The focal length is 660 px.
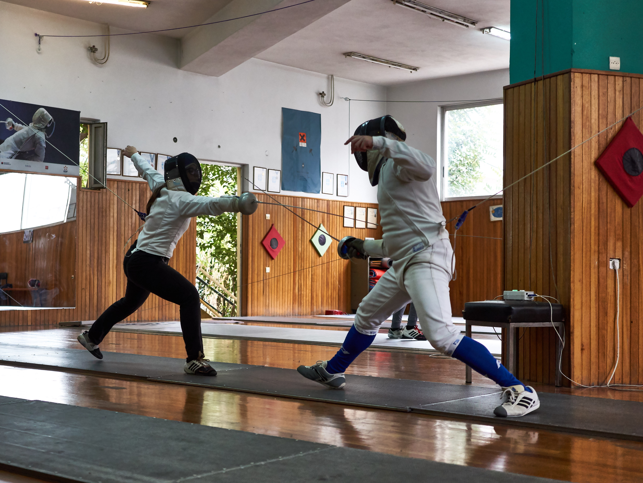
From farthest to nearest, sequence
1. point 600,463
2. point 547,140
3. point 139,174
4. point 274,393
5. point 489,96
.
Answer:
point 489,96 > point 139,174 > point 547,140 > point 274,393 > point 600,463

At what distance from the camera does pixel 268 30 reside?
25.9 feet

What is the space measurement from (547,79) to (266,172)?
670 cm

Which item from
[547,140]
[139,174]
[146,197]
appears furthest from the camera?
[146,197]

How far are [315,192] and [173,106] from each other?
112 inches

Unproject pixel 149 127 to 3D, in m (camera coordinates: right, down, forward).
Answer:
(-2.35, -1.56, 9.03)

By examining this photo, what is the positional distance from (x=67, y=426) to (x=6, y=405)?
592mm

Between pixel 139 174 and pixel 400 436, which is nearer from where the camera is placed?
pixel 400 436

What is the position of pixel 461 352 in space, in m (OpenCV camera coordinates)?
(0.60, 0.48, 2.87)

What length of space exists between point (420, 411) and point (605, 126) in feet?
7.07

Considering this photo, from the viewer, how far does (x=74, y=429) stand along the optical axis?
2.37 meters

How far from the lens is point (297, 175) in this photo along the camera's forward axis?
10777 millimetres

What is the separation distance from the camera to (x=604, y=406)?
298 centimetres

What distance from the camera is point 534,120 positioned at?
160 inches

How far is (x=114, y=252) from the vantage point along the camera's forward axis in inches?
348

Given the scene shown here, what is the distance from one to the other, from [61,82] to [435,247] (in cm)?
677

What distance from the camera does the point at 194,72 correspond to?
31.3 feet

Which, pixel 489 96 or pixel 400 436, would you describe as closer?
pixel 400 436

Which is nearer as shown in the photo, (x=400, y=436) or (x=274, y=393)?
(x=400, y=436)

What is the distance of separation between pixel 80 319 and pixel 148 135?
2.60 metres

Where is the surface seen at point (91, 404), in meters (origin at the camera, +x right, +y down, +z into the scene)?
(-1.03, 0.73, 2.96)

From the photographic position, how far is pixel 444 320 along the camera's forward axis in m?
2.85

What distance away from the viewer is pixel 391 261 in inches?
197
